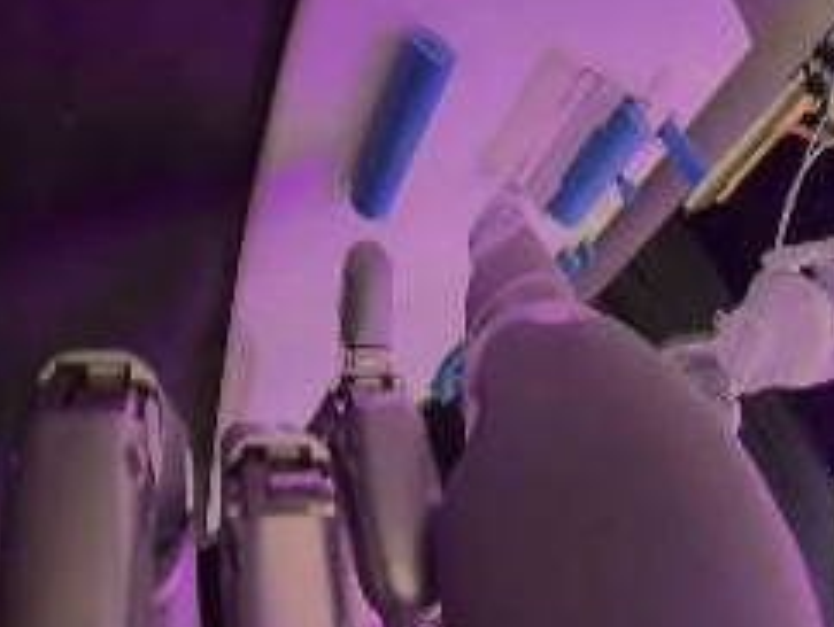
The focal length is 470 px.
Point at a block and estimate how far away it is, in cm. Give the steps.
Location: (401, 122)
Opposite edges: (362, 207), (434, 39)
Size in pixels = sqrt((434 - 362)^2 + (207 - 39)^2) = 183 px
Actual size ≈ 4.5 cm
Depth = focal length * actual size / size in pixels = 470 * 4.5 / 183 = 11.6 cm
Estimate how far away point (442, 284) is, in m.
0.268
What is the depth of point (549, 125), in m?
0.177
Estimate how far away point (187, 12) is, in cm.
7.3
